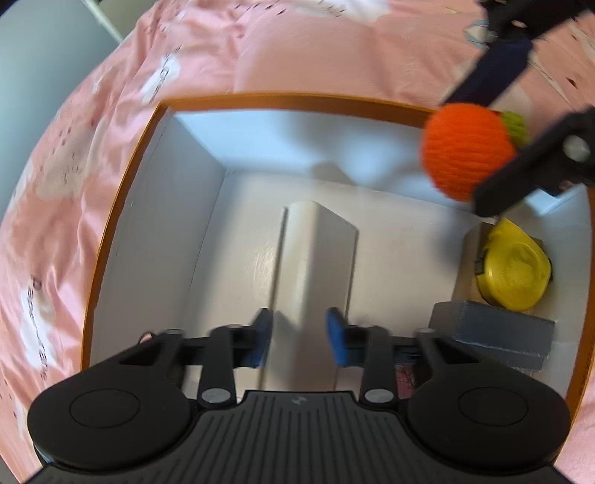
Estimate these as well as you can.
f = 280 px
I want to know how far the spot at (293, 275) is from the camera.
approx. 15.0 cm
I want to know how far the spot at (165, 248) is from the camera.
approx. 21.0 cm
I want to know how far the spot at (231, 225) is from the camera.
approx. 25.0 cm
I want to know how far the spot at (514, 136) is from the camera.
approx. 6.8 cm
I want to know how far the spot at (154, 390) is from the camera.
approx. 5.6 cm
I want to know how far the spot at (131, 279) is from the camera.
approx. 17.8 cm
